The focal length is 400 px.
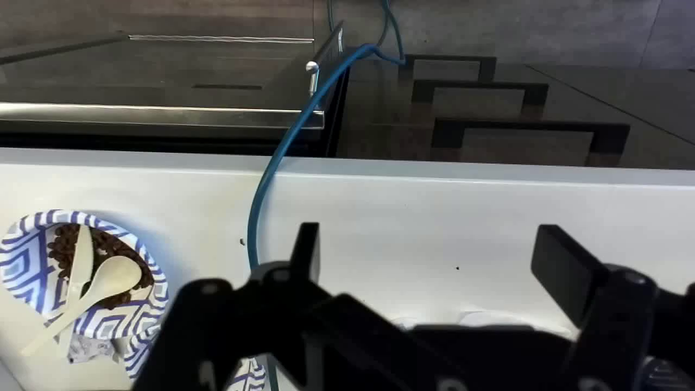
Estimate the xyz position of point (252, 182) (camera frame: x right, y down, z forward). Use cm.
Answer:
(-9.0, -1.3, 36.2)

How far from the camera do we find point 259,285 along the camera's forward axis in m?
0.11

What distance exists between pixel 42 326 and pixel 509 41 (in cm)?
113.1

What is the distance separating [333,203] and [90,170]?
0.724ft

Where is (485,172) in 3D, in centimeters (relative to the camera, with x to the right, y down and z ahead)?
(12.2, -2.2, 36.4)

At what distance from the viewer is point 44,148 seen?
41.3 cm

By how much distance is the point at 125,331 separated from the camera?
401 millimetres

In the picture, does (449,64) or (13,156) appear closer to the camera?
(13,156)

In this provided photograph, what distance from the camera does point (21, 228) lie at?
34.3cm

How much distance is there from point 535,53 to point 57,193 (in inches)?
43.63

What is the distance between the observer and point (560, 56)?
3.521 feet

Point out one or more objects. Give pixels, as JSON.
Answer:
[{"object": "blue cable", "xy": [294, 130]}]

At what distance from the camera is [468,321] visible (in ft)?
1.40

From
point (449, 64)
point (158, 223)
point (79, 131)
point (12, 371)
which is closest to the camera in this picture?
point (158, 223)

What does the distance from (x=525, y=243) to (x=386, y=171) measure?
152 millimetres

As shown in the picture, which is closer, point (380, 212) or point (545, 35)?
point (380, 212)

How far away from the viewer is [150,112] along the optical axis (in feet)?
1.35

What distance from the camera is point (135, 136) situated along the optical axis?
418 mm
